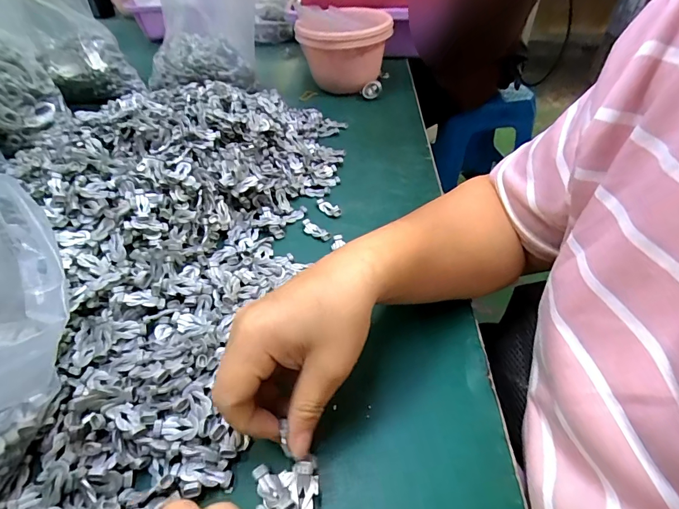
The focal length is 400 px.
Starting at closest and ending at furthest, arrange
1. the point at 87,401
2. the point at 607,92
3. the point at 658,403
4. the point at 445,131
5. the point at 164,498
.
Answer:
the point at 658,403
the point at 607,92
the point at 164,498
the point at 87,401
the point at 445,131

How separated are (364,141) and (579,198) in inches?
13.92

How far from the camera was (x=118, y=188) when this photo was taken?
0.369 meters

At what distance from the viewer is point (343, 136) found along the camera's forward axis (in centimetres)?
55.1

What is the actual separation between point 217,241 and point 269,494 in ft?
0.793

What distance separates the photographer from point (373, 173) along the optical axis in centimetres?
48.0

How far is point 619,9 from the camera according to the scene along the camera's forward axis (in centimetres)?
172.2

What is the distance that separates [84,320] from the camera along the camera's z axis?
1.053ft

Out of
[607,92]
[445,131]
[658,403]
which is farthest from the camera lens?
[445,131]

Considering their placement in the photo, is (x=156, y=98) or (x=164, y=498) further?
(x=156, y=98)

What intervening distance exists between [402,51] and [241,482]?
27.37 inches

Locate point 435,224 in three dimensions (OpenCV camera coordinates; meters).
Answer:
(0.069, -0.022, 0.286)

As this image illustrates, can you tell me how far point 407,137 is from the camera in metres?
0.524

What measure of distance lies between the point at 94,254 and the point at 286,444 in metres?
0.235

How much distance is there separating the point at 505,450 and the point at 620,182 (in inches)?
6.59

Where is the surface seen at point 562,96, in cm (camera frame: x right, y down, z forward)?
(111.8, -79.3, 199.7)

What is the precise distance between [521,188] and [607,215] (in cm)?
8.1

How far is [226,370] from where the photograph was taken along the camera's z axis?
209mm

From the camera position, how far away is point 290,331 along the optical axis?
0.212m

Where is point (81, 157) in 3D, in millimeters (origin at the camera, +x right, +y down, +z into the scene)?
(-251, -95, 386)

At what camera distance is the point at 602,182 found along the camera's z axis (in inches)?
8.16

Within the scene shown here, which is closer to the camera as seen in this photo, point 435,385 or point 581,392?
point 581,392

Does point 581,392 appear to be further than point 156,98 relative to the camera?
No
